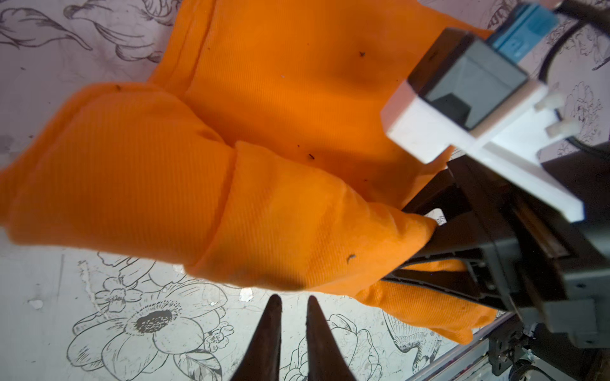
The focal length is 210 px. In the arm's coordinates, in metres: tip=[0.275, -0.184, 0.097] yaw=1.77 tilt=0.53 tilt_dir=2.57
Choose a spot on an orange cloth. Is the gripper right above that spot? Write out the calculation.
Orange cloth: pixel (238, 109)
Where the gripper would land: (254, 242)
Error right in the image ≈ -0.014 m
Error up in the image ≈ 0.095 m
Image right, in the arm's axes = (cos(yaw), sin(yaw)) = (cos(1.77), sin(1.77)) = (-0.198, 0.980)
Image up, in the arm's axes = (-sin(yaw), cos(yaw)) = (-0.980, -0.198)
Move = error right × image right + error up × image up = -0.014 × (-0.198, 0.980) + 0.095 × (-0.980, -0.198) = (-0.090, -0.033) m
Target = tip + move = (0.275, -0.184) + (-0.090, -0.033) = (0.185, -0.217) m
Distance to move = √((-0.090)² + (-0.033)²) = 0.096 m
Lined up (within 0.02 m)? 0.096 ≥ 0.02, so no
